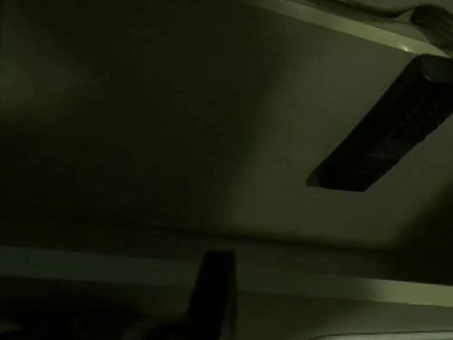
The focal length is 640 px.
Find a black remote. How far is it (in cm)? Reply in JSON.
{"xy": [436, 84], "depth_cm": 45.6}
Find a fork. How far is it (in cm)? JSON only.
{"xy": [440, 25], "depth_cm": 44.6}
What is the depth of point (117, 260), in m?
0.290
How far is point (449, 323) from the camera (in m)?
0.421
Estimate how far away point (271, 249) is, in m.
0.791
